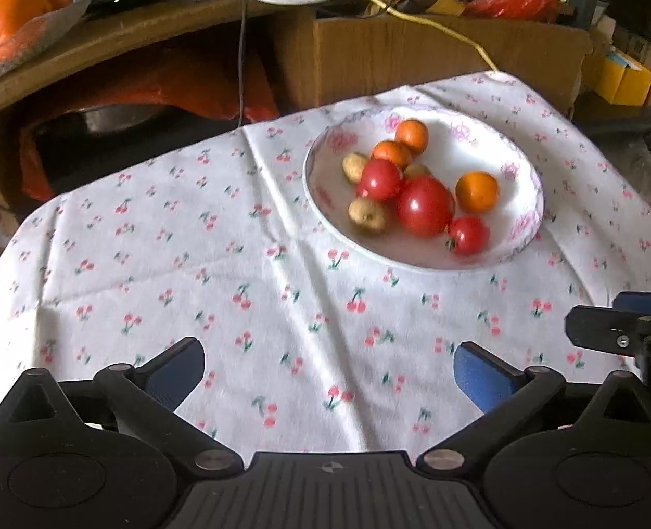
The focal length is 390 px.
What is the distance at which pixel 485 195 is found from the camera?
0.259 m

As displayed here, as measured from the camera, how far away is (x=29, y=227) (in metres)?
0.290

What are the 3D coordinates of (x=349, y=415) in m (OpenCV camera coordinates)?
(0.013, 0.083, 0.204)

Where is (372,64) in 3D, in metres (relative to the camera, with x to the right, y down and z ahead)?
(0.049, -0.213, 0.375)

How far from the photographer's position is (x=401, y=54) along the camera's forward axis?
1.233ft

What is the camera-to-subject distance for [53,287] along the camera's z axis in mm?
254

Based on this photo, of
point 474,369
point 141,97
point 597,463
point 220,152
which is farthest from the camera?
point 141,97

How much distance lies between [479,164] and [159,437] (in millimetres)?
311

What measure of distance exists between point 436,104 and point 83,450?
0.393 meters

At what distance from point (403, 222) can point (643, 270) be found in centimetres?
21.8

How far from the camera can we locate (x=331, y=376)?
21.7 centimetres

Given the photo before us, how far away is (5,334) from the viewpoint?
231mm

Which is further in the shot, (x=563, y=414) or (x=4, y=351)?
(x=4, y=351)

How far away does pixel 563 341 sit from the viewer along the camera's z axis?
221 millimetres

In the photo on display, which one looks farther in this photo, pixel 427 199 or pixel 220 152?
pixel 220 152

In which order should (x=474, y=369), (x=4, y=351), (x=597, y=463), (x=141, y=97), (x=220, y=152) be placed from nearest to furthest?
1. (x=597, y=463)
2. (x=474, y=369)
3. (x=4, y=351)
4. (x=220, y=152)
5. (x=141, y=97)

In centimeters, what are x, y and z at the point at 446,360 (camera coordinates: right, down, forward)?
(7.2, 5.8, 22.1)

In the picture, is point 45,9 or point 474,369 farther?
point 45,9

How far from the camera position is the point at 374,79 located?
39.0 centimetres

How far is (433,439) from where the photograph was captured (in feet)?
0.636

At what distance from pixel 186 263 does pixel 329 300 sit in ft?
0.350

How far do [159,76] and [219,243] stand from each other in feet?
0.844

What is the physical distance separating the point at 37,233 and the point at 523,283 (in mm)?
407
